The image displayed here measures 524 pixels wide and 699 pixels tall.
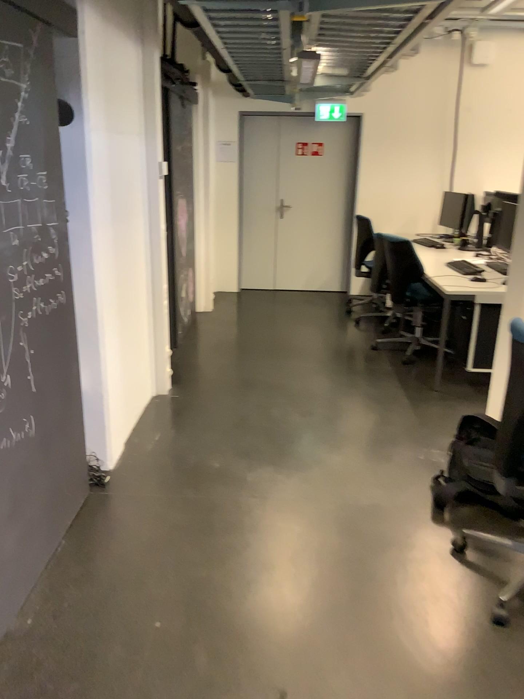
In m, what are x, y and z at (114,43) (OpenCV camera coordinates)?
(-0.71, -1.45, 2.83)

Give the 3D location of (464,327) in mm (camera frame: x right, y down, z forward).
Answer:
(1513, -105, 4336)

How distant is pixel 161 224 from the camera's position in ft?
12.4

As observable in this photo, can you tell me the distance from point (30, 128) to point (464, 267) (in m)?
3.57

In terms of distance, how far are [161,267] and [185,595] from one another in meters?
2.26

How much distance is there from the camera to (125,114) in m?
3.05

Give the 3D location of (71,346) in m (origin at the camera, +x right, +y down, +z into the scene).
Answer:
(-0.80, 0.02, 2.46)

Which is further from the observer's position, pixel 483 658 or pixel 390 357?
pixel 390 357

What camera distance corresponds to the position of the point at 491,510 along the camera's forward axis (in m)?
2.69

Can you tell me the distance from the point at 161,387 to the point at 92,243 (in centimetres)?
153

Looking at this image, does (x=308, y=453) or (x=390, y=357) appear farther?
(x=390, y=357)

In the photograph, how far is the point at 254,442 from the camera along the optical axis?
10.9 feet

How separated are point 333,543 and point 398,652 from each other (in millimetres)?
589

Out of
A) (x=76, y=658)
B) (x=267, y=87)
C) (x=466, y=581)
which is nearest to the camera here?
(x=76, y=658)

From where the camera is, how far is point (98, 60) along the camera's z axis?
256 centimetres

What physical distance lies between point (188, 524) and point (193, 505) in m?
0.15

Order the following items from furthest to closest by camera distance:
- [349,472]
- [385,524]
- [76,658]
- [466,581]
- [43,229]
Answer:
[349,472]
[385,524]
[466,581]
[43,229]
[76,658]

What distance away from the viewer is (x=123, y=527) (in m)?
2.55

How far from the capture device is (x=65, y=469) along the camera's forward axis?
8.03ft

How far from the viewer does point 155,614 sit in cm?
207

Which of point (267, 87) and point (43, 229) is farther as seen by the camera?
point (267, 87)

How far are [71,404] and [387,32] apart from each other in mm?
2432

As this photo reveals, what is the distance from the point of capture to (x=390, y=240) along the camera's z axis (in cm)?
469
